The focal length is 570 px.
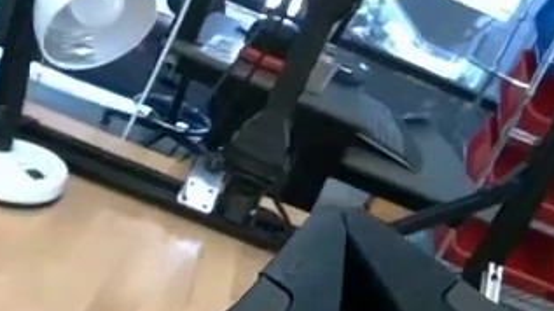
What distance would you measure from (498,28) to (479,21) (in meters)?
0.129

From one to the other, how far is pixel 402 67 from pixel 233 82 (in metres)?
2.628

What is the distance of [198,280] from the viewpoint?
2.246ft

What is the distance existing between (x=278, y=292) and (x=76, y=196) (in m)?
0.726

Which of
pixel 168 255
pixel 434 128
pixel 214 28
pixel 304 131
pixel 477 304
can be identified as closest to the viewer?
pixel 477 304

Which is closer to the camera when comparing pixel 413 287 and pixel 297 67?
pixel 413 287

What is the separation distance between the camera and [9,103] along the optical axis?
72.1 cm

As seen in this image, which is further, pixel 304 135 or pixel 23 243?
pixel 304 135

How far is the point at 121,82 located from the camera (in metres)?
3.157

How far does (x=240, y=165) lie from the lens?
0.772m

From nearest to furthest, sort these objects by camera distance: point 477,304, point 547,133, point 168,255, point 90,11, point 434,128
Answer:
point 477,304 → point 90,11 → point 168,255 → point 547,133 → point 434,128

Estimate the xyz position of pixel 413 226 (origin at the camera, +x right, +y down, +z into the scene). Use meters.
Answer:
(0.193, 0.100, 0.811)

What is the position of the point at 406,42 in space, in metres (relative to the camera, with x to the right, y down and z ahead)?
(0.812, -0.711, 3.541)

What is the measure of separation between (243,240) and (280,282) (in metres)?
0.751

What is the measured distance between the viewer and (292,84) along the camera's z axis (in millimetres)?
764

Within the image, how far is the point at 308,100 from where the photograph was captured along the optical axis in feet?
3.783

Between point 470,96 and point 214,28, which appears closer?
point 214,28

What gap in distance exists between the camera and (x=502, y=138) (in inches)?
101.69

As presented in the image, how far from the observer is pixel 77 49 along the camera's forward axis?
0.622m

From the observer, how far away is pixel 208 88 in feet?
3.739

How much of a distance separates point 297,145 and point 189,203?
0.395 meters

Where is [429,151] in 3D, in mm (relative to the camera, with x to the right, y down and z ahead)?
(402, -13, 1504)

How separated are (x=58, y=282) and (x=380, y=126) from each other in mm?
919
